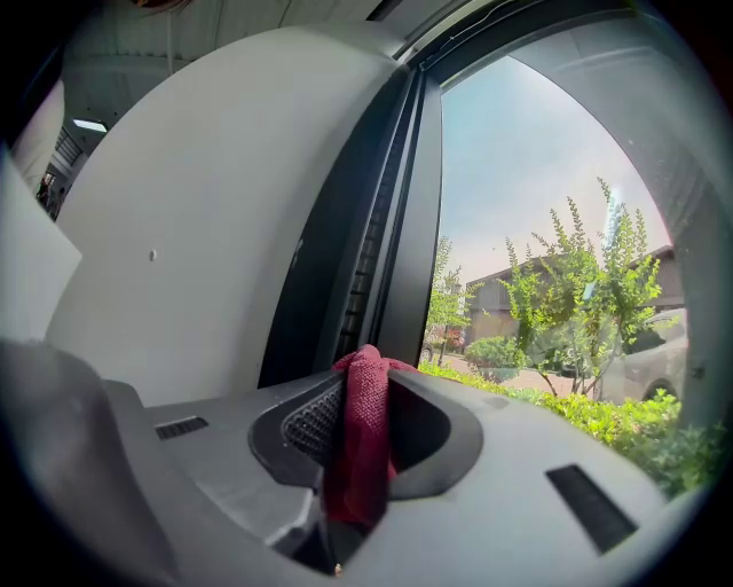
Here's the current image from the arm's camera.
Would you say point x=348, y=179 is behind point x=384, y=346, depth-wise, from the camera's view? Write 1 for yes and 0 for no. 1
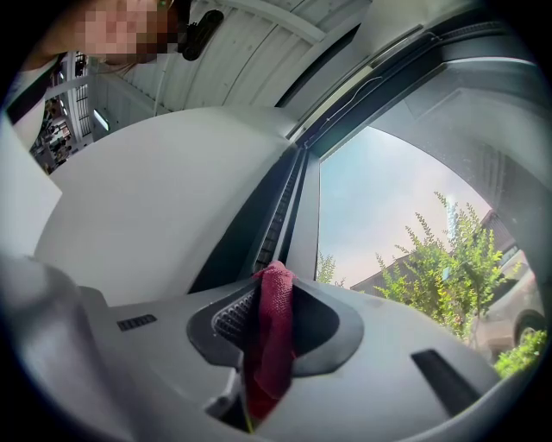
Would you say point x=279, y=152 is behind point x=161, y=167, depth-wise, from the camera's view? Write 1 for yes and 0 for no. 1
